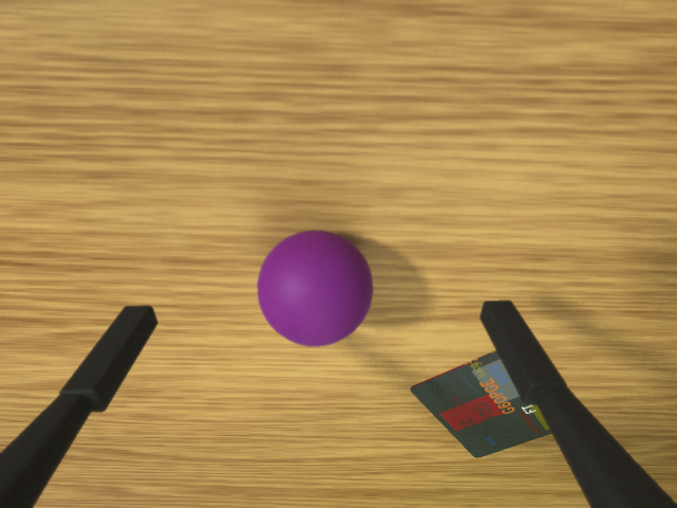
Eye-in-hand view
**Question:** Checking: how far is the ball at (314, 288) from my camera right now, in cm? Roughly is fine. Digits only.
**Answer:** 11

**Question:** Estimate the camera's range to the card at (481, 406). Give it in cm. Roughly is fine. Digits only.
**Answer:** 21

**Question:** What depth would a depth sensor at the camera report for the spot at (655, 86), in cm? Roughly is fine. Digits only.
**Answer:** 12

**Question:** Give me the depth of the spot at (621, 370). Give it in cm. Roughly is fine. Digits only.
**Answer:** 19

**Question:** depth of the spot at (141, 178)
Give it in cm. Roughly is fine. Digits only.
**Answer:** 13

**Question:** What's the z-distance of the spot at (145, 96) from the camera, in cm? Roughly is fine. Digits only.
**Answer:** 12

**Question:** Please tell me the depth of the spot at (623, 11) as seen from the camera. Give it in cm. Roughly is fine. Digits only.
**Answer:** 11

